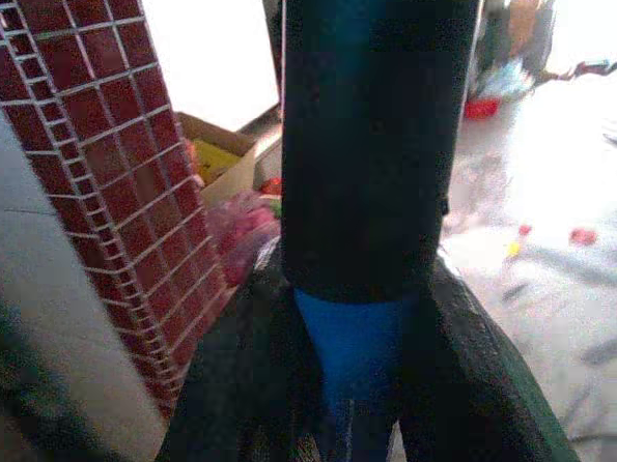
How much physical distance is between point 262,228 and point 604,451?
833mm

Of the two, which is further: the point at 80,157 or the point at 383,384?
the point at 80,157

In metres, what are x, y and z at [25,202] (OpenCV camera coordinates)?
(-0.322, -0.032, 0.474)

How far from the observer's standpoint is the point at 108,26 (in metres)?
0.430

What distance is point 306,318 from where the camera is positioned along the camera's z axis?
6.8cm

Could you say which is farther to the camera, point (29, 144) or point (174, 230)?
point (174, 230)

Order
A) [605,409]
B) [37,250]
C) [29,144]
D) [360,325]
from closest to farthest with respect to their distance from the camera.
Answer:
[360,325] → [29,144] → [37,250] → [605,409]

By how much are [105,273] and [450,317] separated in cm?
49.4

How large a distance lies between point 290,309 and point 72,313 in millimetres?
629

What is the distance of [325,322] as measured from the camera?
6.6cm

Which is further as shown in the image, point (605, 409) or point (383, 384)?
point (605, 409)

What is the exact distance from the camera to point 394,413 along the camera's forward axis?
7.4 centimetres

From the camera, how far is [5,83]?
370 millimetres

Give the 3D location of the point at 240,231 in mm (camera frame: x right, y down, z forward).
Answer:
(-142, 1, 870)

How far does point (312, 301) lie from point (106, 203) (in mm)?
441

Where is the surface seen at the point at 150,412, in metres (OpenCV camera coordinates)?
(-0.253, 0.292, 0.675)

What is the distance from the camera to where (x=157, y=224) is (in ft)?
1.711

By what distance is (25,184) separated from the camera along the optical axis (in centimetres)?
45.5

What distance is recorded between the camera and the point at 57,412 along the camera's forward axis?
2.899ft

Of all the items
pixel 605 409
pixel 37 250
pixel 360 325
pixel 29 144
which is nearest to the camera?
pixel 360 325

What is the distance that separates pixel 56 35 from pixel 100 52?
0.156 feet

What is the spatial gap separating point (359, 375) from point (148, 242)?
0.487 meters

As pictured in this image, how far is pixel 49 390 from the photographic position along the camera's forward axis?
33.80 inches
